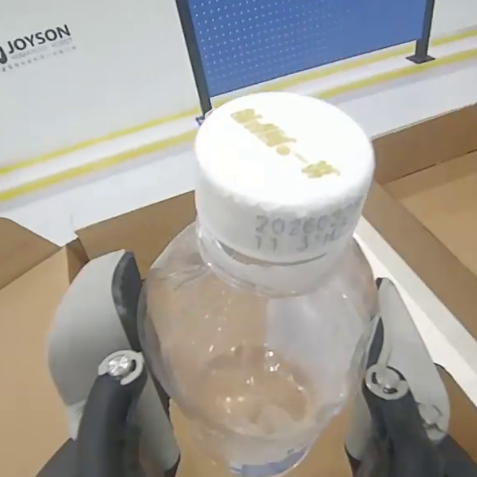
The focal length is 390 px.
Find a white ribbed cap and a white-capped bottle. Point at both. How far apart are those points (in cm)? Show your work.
White ribbed cap: at (286, 165), depth ~ 7.4 cm
White-capped bottle: at (258, 308), depth ~ 9.5 cm
Gap across the image ~ 2.9 cm
Depth gap = 9.5 - 7.4 = 2.1 cm
Total distance = sqrt(gap across the image**2 + depth gap**2) = sqrt(2.9**2 + 2.1**2) = 3.6 cm
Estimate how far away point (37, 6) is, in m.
1.645
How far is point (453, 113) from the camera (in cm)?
42.8
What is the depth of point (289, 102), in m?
0.084
